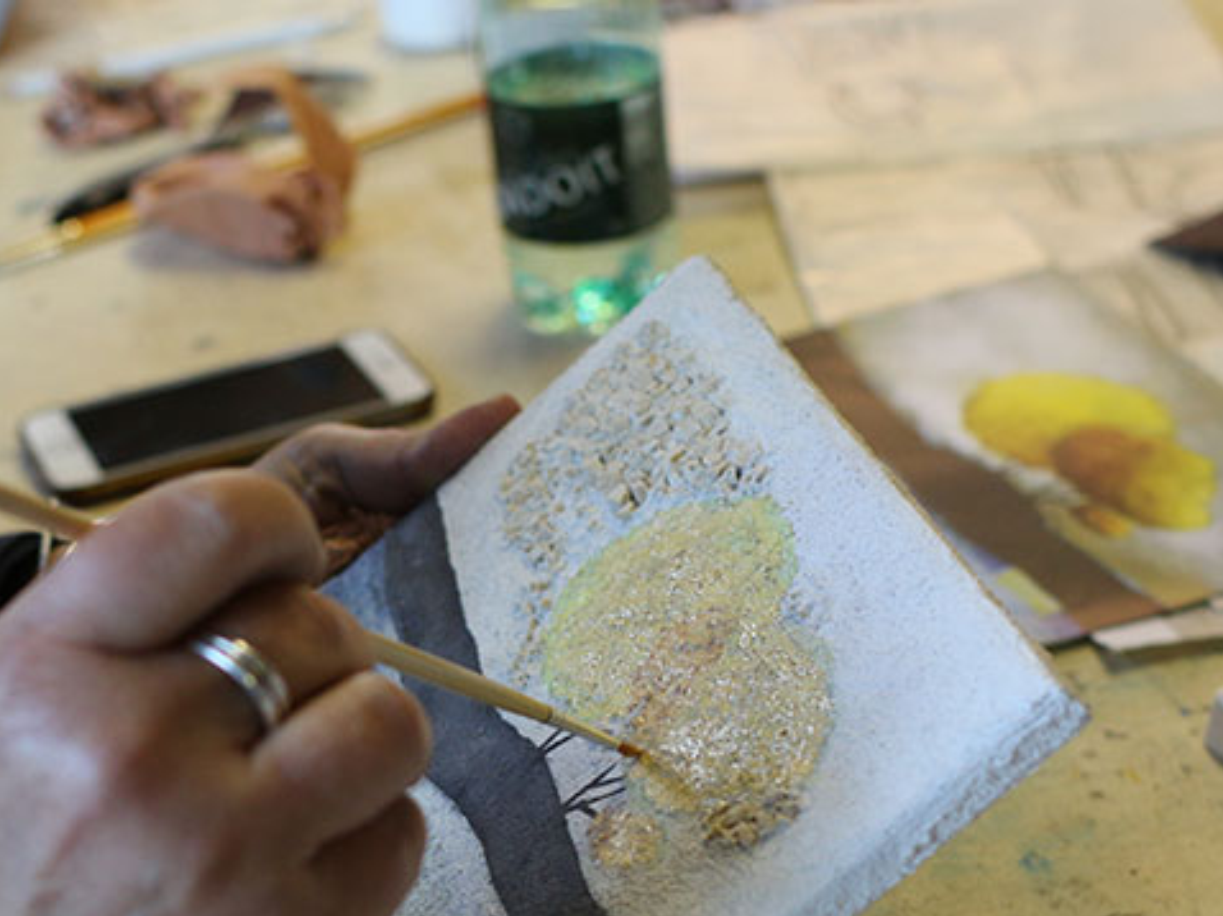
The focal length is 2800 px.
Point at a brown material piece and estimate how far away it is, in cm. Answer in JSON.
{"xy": [257, 190], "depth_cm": 88.5}
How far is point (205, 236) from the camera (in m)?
0.910
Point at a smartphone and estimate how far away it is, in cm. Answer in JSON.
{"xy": [221, 413], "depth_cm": 79.5}
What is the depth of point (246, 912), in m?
0.482
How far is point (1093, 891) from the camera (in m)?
0.596
